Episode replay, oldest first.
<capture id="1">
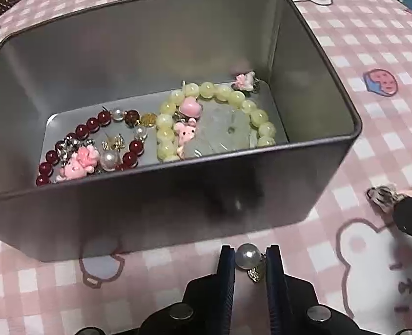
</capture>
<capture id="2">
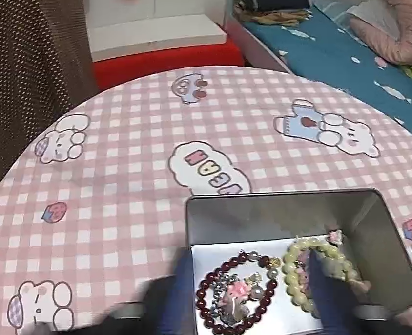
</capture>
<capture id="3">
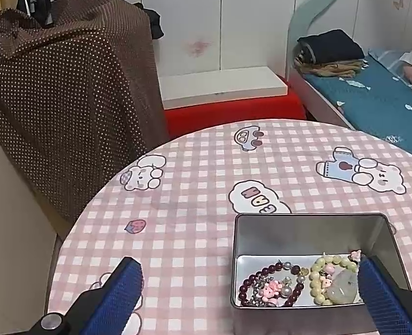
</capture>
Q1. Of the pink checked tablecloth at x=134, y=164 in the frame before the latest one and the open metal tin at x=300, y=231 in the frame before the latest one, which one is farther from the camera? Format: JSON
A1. {"result": "pink checked tablecloth"}

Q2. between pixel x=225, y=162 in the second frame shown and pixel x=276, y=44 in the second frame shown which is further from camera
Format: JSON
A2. {"result": "pixel x=276, y=44 in the second frame shown"}

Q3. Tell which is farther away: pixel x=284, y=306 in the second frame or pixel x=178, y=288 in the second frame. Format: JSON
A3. {"result": "pixel x=284, y=306 in the second frame"}

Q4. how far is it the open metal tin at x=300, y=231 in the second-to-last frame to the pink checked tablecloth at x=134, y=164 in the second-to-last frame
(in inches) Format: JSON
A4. {"result_in": 6.8}

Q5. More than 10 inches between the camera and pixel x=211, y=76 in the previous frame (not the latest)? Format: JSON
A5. {"result": true}

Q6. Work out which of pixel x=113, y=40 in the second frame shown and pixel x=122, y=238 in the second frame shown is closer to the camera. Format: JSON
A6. {"result": "pixel x=122, y=238 in the second frame shown"}

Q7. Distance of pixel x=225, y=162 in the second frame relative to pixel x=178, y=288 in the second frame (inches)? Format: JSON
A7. {"result_in": 8.6}

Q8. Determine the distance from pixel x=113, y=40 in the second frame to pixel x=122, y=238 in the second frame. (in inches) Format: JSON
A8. {"result_in": 47.4}

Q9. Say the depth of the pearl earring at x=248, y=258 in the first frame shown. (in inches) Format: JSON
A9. {"result_in": 5.0}

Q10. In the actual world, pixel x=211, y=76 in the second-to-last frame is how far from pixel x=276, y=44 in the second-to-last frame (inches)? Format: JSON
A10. {"result_in": 34.9}

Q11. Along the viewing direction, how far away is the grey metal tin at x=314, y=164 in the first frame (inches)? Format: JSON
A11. {"result_in": 3.5}

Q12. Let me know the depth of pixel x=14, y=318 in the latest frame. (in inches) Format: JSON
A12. {"result_in": 27.9}

